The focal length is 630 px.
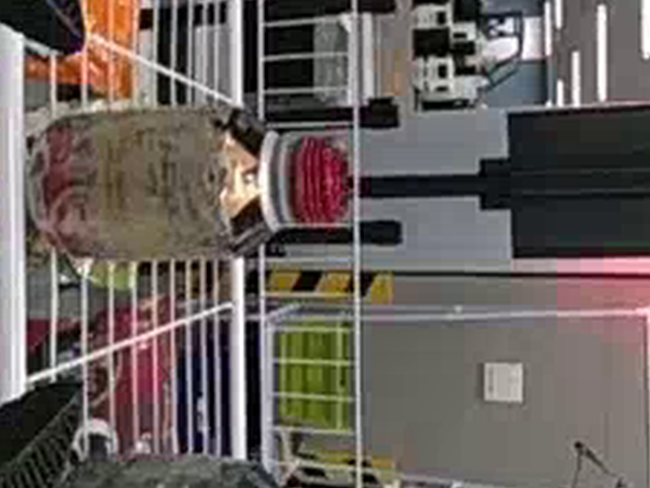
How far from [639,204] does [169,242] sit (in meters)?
1.261

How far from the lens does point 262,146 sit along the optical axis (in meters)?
0.248

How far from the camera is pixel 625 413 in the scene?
1.919 meters

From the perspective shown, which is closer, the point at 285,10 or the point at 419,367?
the point at 285,10

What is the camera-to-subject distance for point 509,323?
79.70 inches

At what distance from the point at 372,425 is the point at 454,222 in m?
0.744

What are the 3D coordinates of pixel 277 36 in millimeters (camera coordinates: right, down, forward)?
(-169, -738, 2202)

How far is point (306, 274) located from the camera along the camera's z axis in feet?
6.946

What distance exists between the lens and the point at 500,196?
4.349 ft

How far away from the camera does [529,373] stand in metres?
2.008

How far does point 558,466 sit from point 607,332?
0.447 meters

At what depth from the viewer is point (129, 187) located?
0.248 m

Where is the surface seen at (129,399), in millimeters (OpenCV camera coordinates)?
(-157, 124, 514)

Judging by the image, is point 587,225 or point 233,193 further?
point 587,225

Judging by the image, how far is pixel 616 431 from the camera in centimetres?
192.4

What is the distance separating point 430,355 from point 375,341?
7.59 inches

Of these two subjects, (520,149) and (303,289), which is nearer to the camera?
(520,149)

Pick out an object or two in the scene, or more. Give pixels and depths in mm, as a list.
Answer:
- red-capped bottle (143, 181): 247 mm
